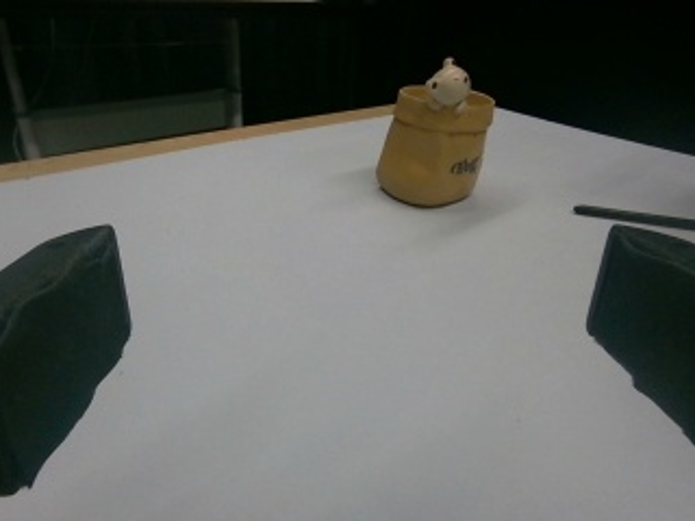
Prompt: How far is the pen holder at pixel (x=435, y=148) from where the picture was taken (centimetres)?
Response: Its depth is about 34.9 cm.

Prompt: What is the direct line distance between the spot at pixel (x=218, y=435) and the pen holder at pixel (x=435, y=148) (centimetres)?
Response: approx 25.5 cm

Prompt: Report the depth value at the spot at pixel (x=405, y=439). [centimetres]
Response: It's 18.1 cm away.

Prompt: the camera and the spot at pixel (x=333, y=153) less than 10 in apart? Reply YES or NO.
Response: NO.

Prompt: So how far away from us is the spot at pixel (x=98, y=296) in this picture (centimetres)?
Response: Approximately 6.6 cm.

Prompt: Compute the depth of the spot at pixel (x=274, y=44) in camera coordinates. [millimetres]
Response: I'd say 2175 mm.

